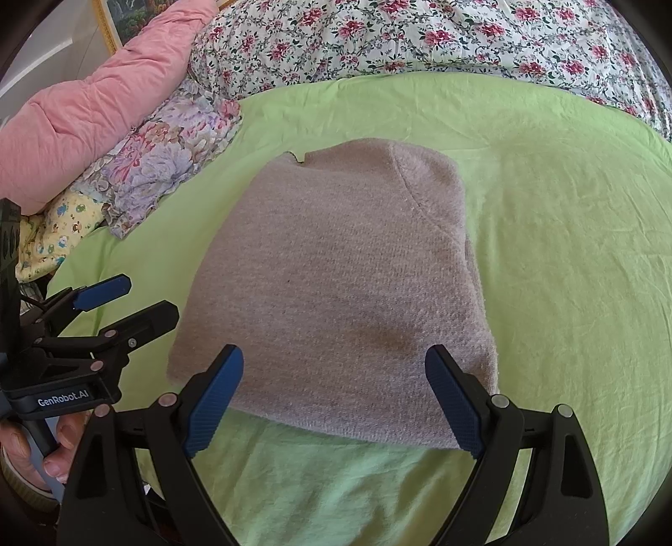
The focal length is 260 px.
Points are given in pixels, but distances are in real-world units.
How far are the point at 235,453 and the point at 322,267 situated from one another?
0.144 m

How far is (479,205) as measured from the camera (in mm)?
234

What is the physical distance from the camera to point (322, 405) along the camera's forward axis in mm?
127

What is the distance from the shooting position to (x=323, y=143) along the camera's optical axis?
1.428 feet

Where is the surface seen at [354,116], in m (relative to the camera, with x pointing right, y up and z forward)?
(0.039, 0.314, 0.427)

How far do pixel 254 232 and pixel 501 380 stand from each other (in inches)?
7.97

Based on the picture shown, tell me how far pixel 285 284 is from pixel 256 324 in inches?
1.24

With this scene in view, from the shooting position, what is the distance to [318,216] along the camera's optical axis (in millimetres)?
186

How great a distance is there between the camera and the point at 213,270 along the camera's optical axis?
0.187 m

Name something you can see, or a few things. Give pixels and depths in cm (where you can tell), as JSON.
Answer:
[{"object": "grey-brown knit garment", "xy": [336, 273], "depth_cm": 15.8}, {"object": "yellow printed cloth", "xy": [58, 234]}, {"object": "green sheet", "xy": [566, 251]}]

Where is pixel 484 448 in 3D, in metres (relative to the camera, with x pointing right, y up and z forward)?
(0.044, -0.049, 0.055)

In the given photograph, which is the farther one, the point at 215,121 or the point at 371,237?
the point at 215,121

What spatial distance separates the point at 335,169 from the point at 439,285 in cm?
16.1

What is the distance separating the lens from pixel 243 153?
0.499 metres

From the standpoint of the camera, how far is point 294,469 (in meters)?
0.129

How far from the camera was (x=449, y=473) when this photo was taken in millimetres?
106

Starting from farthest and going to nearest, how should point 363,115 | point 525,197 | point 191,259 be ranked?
point 363,115 > point 191,259 > point 525,197

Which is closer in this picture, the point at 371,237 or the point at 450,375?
the point at 450,375
